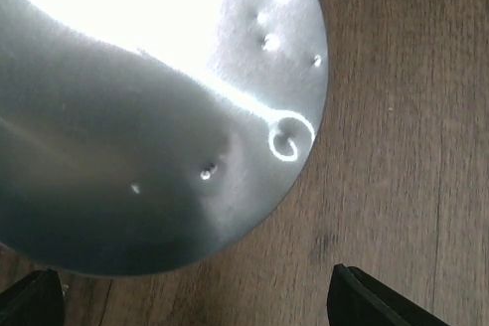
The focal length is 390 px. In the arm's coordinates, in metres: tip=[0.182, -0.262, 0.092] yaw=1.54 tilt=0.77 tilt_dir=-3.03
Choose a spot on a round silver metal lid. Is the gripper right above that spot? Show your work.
Round silver metal lid: at (108, 75)
Spot straight below the gripper: (223, 286)
Offset right in the picture ~ -0.010 m
Offset up in the picture ~ 0.040 m
Picture right, in the arm's axes = (cos(yaw), sin(yaw)) = (cos(1.54), sin(1.54)) = (0.031, 1.000)
Picture up, in the arm's axes = (-sin(yaw), cos(yaw)) = (-1.000, 0.031)
Move = offset right * picture right + offset up * picture up = -0.010 * (0.031, 1.000) + 0.040 * (-1.000, 0.031) = (-0.040, -0.009) m
Target = tip + move = (0.182, -0.262) + (-0.040, -0.009) = (0.142, -0.271) m
Distance to move = sqrt((-0.040)**2 + (-0.009)**2) = 0.041 m
Lined up (within 0.02 m)? 0.041 >= 0.02, so no
